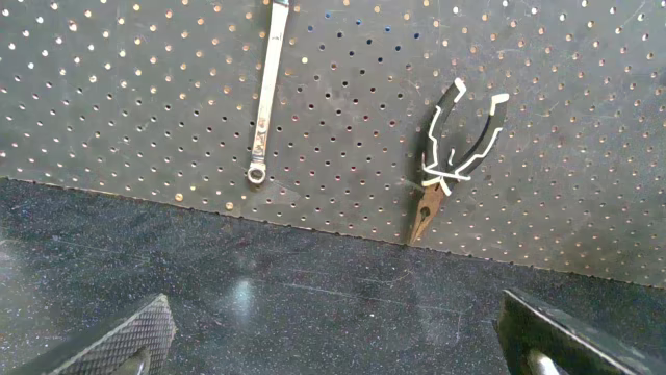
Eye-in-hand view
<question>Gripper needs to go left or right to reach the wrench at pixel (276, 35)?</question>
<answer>left</answer>
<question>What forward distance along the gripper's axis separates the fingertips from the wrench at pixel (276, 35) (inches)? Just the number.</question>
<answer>9.1</answer>
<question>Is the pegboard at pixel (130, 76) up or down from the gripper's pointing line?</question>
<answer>up</answer>
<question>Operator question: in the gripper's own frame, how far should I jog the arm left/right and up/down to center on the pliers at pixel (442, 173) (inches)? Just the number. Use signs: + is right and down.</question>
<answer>[+3.7, +2.1]</answer>
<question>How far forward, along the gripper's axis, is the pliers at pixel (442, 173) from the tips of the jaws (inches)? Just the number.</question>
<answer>8.7</answer>
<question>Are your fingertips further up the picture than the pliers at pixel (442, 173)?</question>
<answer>no</answer>
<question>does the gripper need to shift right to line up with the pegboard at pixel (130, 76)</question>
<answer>no</answer>
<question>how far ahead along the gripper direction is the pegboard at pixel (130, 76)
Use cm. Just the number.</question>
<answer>22.8</answer>
